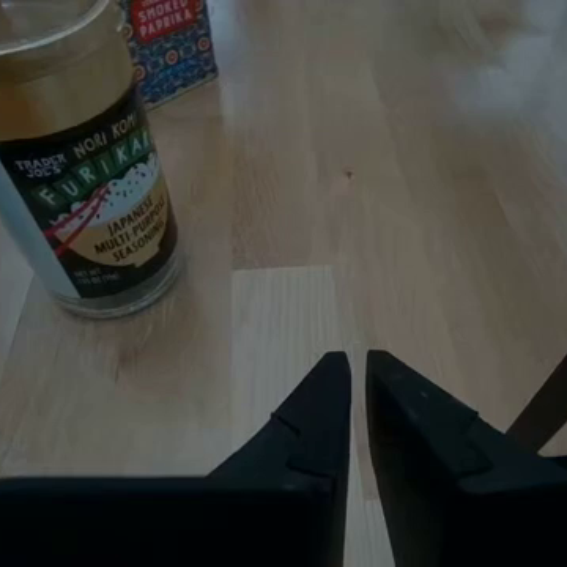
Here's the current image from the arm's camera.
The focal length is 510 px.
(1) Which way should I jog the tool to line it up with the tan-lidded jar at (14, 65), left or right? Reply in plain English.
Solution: Compared with the jaws, the tan-lidded jar at (14, 65) is off to the left.
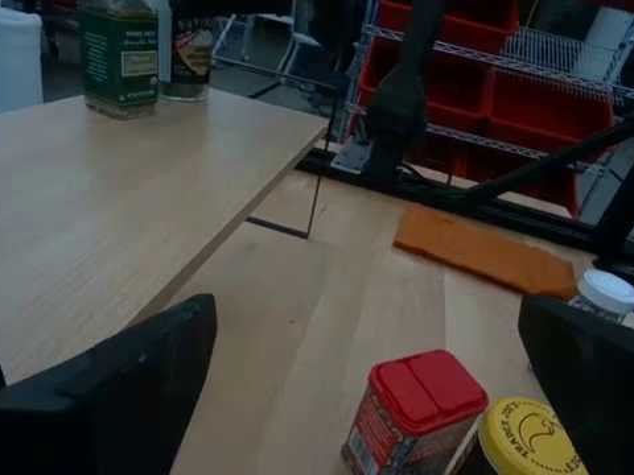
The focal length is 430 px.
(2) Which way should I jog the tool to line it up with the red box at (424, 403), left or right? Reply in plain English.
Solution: Compared with the jaws, the red box at (424, 403) is off to the right.
